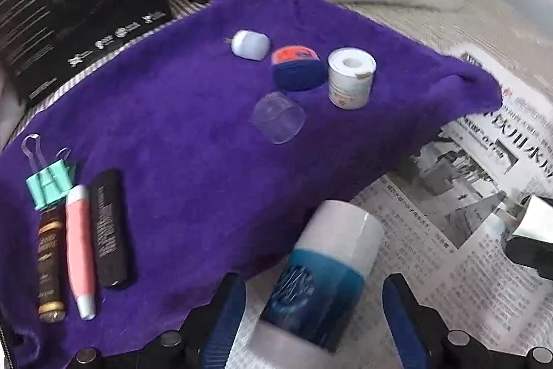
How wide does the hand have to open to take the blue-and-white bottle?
Around 3.4 cm.
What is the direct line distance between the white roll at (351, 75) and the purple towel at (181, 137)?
Around 11.8 cm.
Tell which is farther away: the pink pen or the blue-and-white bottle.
The pink pen.
